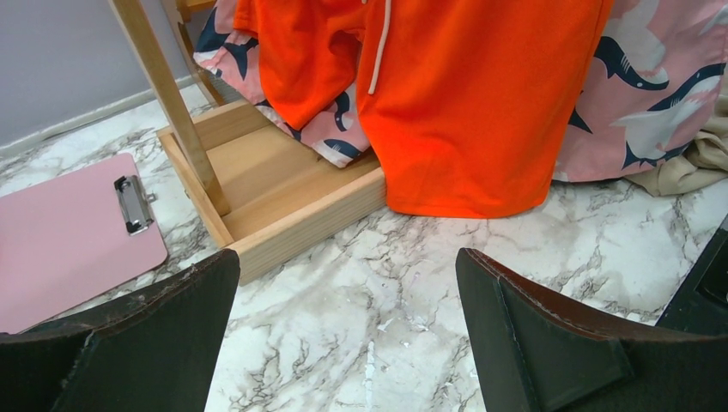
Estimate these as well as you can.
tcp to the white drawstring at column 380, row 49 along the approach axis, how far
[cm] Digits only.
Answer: 28.3
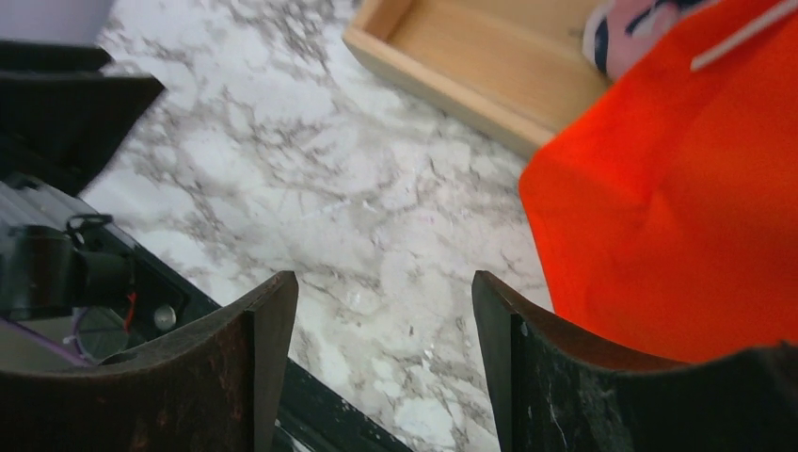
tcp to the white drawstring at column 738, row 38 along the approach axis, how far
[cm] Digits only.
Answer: 14.3
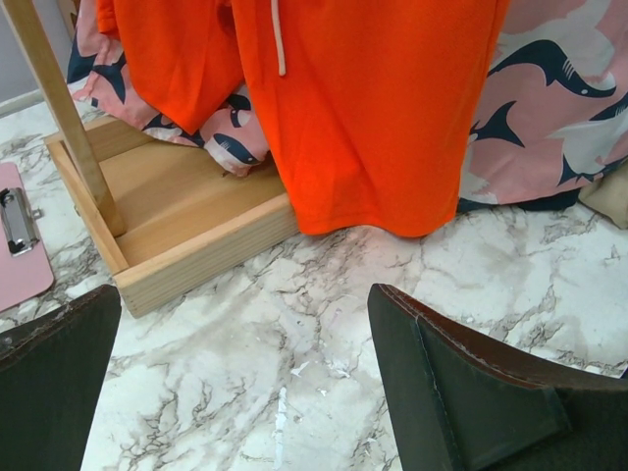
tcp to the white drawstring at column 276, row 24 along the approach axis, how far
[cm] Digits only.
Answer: 27.9
